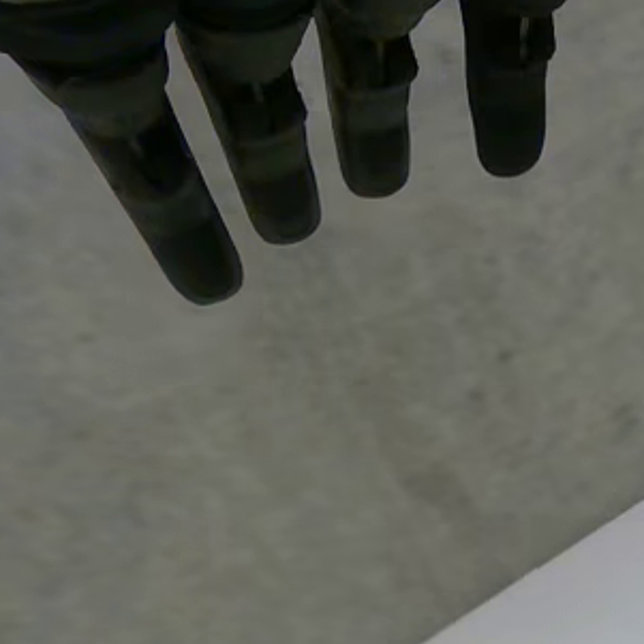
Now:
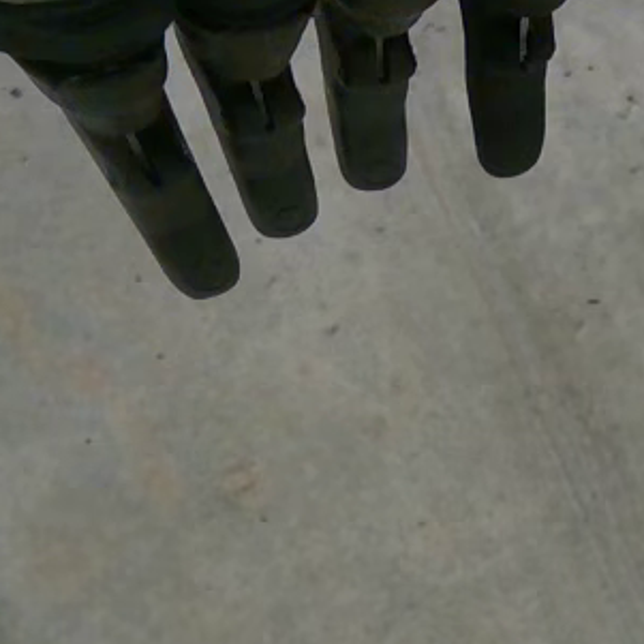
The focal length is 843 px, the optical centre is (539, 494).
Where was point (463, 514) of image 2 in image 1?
[137, 327]
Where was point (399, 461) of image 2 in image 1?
[48, 263]
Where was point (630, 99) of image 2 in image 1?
out of view
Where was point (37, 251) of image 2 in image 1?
out of view
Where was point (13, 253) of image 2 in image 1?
out of view
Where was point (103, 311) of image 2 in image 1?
out of view
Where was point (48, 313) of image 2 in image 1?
out of view
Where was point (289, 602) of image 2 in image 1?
out of view
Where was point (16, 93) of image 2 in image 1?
out of view
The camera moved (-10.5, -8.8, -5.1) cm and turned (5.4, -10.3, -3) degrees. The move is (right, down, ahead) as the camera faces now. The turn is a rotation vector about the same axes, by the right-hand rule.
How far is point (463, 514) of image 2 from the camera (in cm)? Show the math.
In image 1: (137, 327)
Lens distortion: small
With the camera's turn undone = (137, 327) rotated by (-5.4, 10.3, 3) degrees = (321, 401)
Parallax in x = 321 - 463 = -142 px
Pixels from centre = 321 - 539 = -218 px
Depth = (focal length * move right - pixels from centre * move ahead) / parallax = (843 * (-10.5) - (-218) * (-5.1)) / (-142) = (-8851.5 - 1111.8) / (-142) = -9963.3 / (-142) = 70.2 cm
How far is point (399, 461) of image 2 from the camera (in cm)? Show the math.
In image 1: (48, 263)
Lens distortion: small
With the camera's turn undone = (48, 263) rotated by (-5.4, 10.3, 3) degrees = (250, 342)
Parallax in x = 250 - 399 = -149 px
Pixels from centre = 250 - 539 = -289 px
Depth = (focal length * move right - pixels from centre * move ahead) / parallax = (843 * (-10.5) - (-289) * (-5.1)) / (-149) = (-8851.5 - 1473.9) / (-149) = -10325.4 / (-149) = 69.3 cm
